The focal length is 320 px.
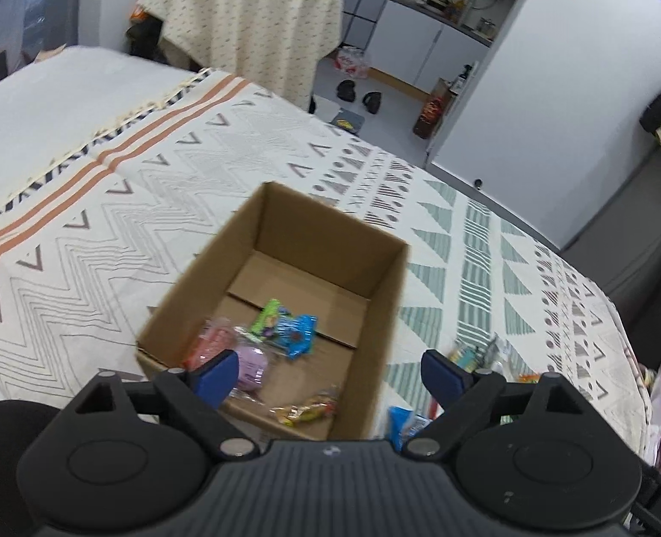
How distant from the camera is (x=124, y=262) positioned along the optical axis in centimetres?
29.5

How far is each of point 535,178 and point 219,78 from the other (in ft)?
4.719

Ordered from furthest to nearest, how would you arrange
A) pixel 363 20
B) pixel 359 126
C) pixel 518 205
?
pixel 363 20, pixel 359 126, pixel 518 205

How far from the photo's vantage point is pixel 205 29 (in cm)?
57.7

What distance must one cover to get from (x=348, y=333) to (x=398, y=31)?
8.438 feet

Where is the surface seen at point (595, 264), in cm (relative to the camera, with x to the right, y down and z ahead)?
(127.3, -3.3, 113.4)

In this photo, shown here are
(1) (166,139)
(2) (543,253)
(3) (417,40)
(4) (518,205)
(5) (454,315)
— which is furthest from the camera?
(3) (417,40)

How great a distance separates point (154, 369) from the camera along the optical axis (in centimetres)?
16.2

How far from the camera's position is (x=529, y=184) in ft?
4.357

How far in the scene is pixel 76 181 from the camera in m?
0.341

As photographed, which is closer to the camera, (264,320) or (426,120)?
(264,320)

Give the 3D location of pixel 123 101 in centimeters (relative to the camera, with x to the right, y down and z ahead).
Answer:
(-42.4, -34.7, 48.4)

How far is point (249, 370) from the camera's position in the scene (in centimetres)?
23.8

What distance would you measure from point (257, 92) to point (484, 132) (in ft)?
3.679

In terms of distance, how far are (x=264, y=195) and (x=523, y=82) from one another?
4.491 ft

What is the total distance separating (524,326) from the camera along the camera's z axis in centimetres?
42.6

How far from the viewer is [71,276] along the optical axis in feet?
0.850

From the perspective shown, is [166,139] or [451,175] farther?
[451,175]

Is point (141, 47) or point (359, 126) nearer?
point (141, 47)

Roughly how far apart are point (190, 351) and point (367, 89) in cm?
229.8

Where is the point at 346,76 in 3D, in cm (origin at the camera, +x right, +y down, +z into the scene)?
(11.8, -146.1, 210.3)

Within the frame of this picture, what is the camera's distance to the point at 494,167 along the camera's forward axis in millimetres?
1360

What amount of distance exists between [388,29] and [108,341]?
269.0cm
